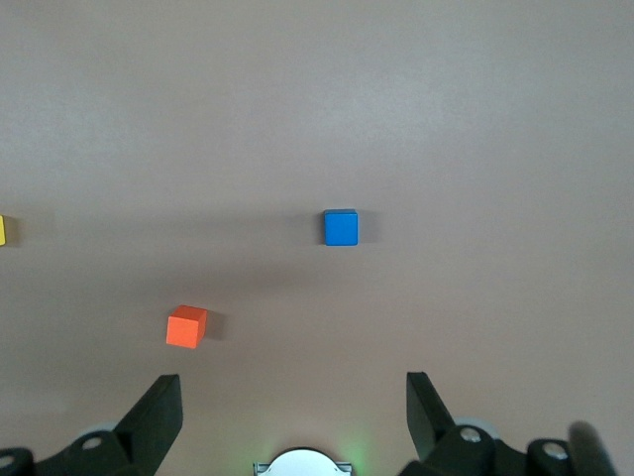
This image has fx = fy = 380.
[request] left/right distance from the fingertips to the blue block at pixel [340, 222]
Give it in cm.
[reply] right by 4.6 cm
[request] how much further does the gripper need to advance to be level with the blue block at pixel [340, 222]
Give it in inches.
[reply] approximately 16.6 in
